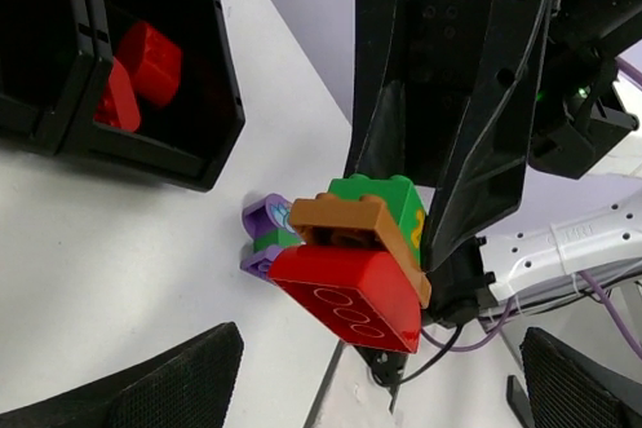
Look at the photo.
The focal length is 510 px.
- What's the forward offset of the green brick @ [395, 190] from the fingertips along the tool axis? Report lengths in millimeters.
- Around 48 mm forward.
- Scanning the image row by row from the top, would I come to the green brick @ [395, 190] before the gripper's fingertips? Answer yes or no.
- Yes.
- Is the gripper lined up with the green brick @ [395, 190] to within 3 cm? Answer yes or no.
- yes
